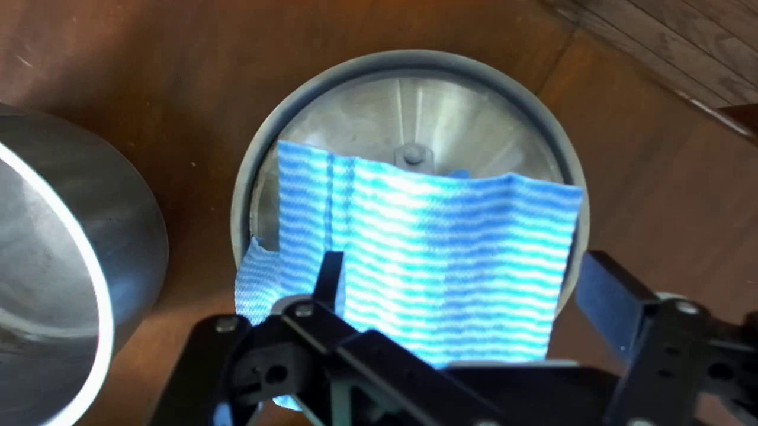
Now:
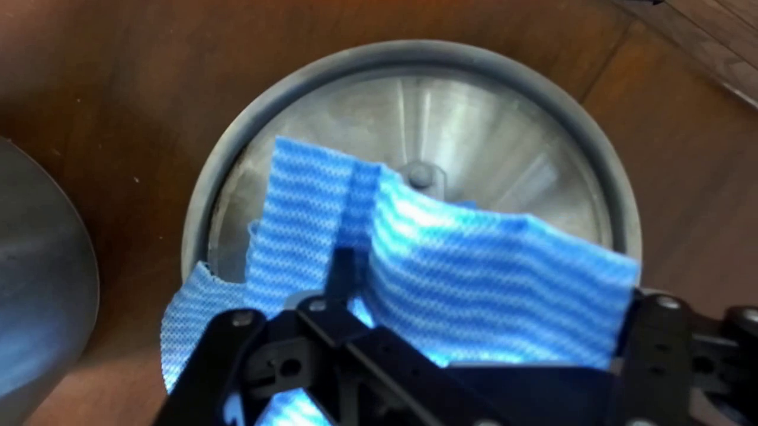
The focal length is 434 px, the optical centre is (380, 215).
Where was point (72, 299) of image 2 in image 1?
[153, 255]
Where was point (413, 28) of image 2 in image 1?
[404, 40]
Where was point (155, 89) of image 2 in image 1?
[207, 92]
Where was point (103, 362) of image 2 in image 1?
[169, 309]
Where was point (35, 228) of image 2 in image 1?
[128, 200]
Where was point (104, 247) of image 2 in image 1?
[169, 217]
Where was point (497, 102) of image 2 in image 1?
[471, 95]
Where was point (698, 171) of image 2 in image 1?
[632, 145]
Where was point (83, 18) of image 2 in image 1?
[151, 40]
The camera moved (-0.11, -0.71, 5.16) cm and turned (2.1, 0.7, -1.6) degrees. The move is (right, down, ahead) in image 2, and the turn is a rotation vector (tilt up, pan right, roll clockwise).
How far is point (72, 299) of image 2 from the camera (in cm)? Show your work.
Match in image 1: (153, 255)
Lens distortion: small
With the camera's turn undone = (153, 255) rotated by (-2.1, -0.7, 1.6) degrees = (144, 265)
Disparity in x = 144 − 72 = 72 px
Pixels from centre = 144 − 380 = -236 px
Depth = (focal length × move right − pixels from centre × move ahead) ÷ disparity = (434 × (-0.11) − (-236) × 5.16) ÷ 72 = (-47.74 − (-1217.76)) ÷ 72 = 1170.02 ÷ 72 = 16.3 cm
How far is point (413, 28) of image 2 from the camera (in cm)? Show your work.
Match in image 1: (404, 40)
Lens distortion: small
With the camera's turn undone = (404, 40) rotated by (-2.1, -0.7, 1.6) degrees = (403, 59)
Disparity in y = 59 − 28 = 31 px
Pixels from centre = 59 − 215 = -156 px
Depth = (focal length × move down − pixels from centre × move ahead) ÷ disparity = (434 × (-0.71) − (-156) × 5.16) ÷ 31 = (-308.14 − (-804.96)) ÷ 31 = 496.82 ÷ 31 = 16.0 cm
